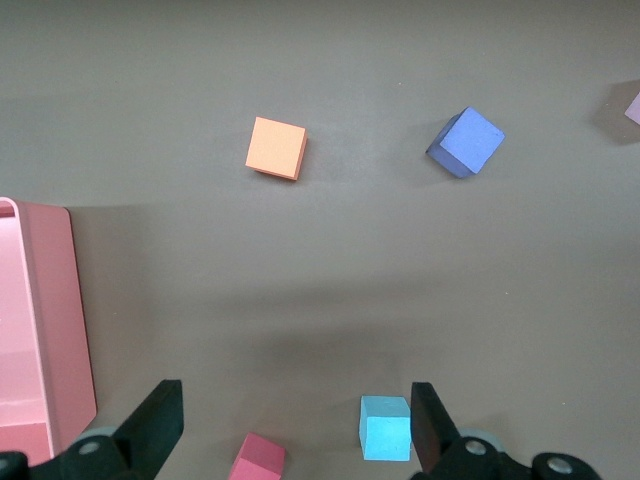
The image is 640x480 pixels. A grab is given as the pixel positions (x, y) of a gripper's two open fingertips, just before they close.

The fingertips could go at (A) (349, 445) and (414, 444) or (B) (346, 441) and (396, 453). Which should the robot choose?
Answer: A

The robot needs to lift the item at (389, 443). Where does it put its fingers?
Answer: [[354, 425], [412, 427]]

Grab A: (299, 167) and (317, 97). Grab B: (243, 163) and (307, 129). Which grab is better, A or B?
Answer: B

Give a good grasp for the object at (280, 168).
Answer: [[246, 143], [309, 159]]

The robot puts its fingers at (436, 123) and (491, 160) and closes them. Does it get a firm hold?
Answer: Yes

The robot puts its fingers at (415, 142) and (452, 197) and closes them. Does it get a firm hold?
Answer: No

